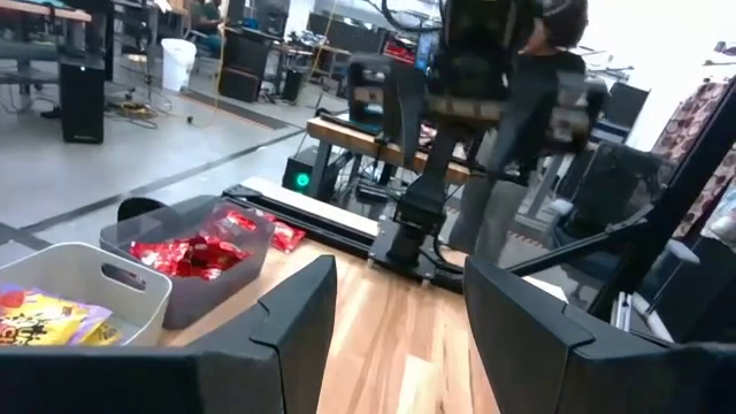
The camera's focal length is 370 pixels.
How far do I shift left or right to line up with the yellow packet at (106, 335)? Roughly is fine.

Probably 28 centimeters left.

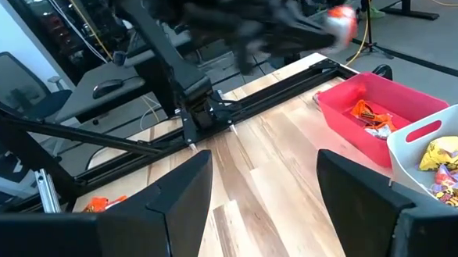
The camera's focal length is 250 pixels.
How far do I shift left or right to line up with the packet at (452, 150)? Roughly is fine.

Probably 27 centimeters right.

